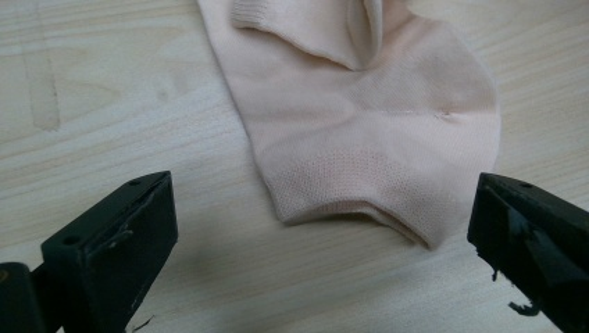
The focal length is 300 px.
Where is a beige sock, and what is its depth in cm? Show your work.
Pixel: (375, 136)
Edges: (243, 123), (499, 123)
Size in the image = 499 − 243 = 256 px
True size ≈ 10.8 cm
Depth = focal length × true size / size in the image = 300 × 10.8 / 256 = 12.7 cm
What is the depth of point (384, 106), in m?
0.13
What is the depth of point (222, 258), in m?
0.11
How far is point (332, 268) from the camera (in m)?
0.12
